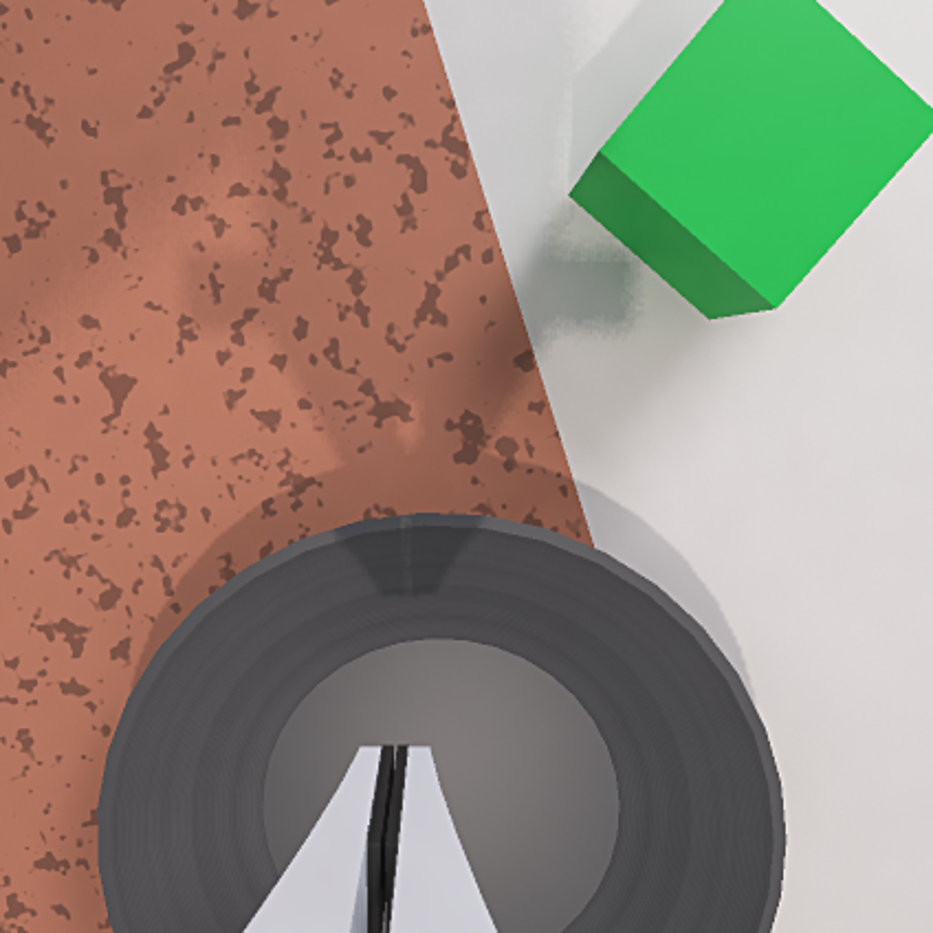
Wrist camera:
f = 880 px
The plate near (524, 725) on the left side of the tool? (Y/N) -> N
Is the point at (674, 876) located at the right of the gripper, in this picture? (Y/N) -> Y
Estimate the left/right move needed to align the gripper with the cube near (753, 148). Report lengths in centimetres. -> 6.9 to the right
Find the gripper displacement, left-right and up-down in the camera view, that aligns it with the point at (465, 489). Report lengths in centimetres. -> 1.4 to the right and 4.4 up
